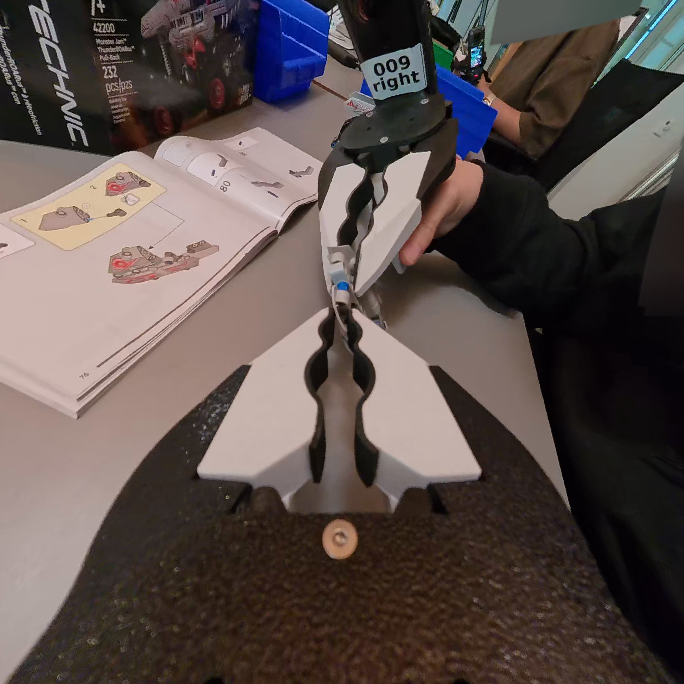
how far the surface at 296,342 from the black set box at 111,70
Answer in mm.
The segment joining the surface at 296,342 and the black set box at 111,70 has a length of 274 millimetres.
From this vantage point, how far off is the instruction booklet at 122,259 (mm)?
Measured from the camera, the instruction booklet at 122,259 is 189 millimetres away.
How far from the camera would you say the grey desk at 55,481 is (mm)?
The range from the camera to the grey desk at 55,481 is 119 millimetres.
How far away from the viewer does the grey lego assembly at 338,277 sit (mm)?
The grey lego assembly at 338,277 lies at roughly 152 millimetres from the camera.
What is the distance between the camera and the surface at 296,342 (mm)?
The distance from the camera to the surface at 296,342 comes out to 108 millimetres.
When you look at this photo, can you tell me which of the two, the black set box at 111,70 or the surface at 288,349, is positioned farther away from the camera that took it?
Between the black set box at 111,70 and the surface at 288,349, the greater distance from the camera belongs to the black set box at 111,70.
Estimate the camera's range to the surface at 88,542. Answer in mm.
The camera is separated from the surface at 88,542 by 112 millimetres.
